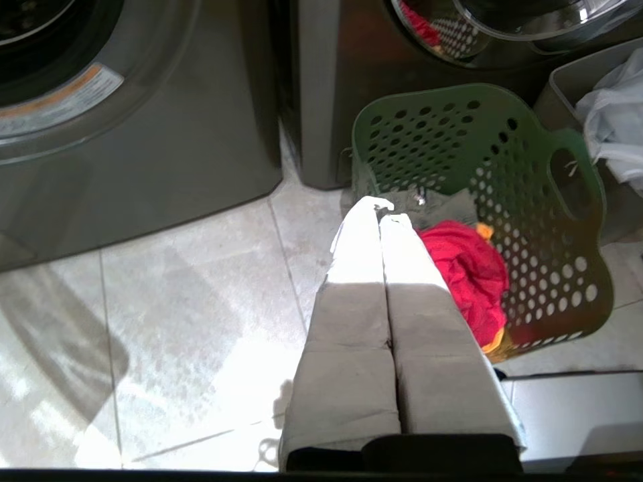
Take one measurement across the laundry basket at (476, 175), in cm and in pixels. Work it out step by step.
Physical size ≈ 39.5 cm
Edges: (408, 93), (600, 326)
Size in the image = √((600 - 408)² + (326 - 93)²) = 302 px
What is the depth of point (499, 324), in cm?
72.6
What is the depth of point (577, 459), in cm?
49.1
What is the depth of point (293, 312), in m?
0.790
